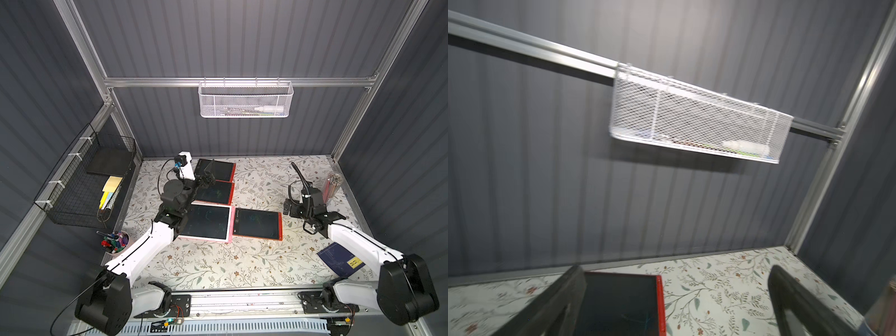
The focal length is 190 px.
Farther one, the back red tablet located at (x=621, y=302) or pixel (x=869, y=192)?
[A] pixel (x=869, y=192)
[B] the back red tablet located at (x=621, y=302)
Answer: [A]
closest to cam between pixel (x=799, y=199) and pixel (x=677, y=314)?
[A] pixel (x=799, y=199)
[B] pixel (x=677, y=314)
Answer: [B]
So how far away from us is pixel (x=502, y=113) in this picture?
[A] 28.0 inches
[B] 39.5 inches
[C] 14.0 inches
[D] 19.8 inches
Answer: [C]
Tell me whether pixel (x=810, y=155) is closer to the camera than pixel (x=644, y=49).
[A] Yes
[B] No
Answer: [B]
